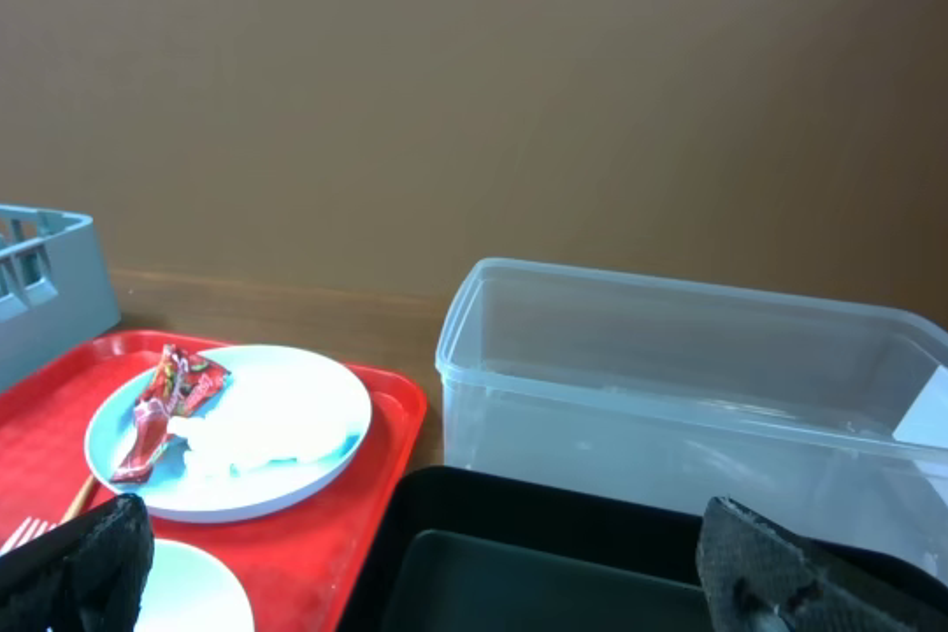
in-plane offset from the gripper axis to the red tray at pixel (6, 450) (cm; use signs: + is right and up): -28, -17
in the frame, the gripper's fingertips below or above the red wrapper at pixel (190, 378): below
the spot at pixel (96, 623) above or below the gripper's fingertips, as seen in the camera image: below
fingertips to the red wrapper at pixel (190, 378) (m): 0.38
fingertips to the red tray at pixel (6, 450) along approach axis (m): 0.23
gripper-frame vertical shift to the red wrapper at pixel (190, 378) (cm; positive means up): -15
